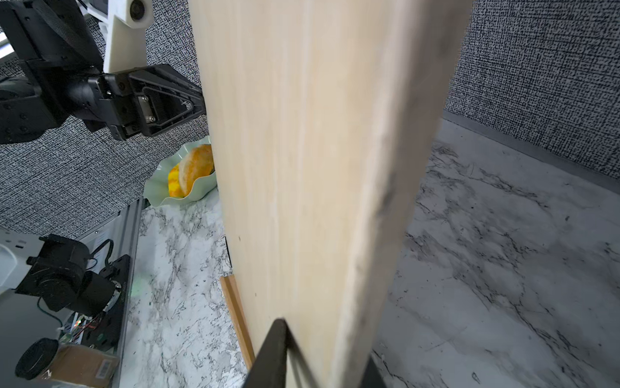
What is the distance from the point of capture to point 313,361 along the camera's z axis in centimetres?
6.9

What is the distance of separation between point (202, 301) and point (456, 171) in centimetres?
48.1

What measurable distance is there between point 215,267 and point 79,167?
492mm

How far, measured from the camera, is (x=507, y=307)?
273 mm

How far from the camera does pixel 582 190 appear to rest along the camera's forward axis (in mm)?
326

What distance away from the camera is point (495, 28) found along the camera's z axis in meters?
0.363

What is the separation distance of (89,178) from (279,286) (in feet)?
2.678

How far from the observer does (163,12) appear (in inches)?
22.60

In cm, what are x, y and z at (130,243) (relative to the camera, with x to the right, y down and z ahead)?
(-43.8, 11.4, 61.5)

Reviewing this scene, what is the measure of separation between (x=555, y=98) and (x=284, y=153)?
443mm

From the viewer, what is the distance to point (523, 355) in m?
0.244

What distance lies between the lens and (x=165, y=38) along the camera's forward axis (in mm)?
598

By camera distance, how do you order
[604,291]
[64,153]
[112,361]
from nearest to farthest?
1. [604,291]
2. [112,361]
3. [64,153]

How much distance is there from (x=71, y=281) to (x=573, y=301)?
69.4cm

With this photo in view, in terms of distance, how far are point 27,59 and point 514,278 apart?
59.1 cm

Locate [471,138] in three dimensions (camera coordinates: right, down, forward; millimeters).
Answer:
(300, -95, 457)

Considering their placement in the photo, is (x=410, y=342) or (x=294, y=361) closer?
(x=294, y=361)

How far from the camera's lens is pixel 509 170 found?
0.384 meters

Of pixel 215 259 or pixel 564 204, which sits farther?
pixel 215 259

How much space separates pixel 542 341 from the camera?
0.807ft

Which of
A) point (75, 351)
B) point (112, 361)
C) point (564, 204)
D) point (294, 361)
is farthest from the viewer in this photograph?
point (112, 361)

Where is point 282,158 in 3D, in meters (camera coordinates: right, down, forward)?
(-0.007, -0.009, 0.067)

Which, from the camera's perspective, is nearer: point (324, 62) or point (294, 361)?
point (324, 62)
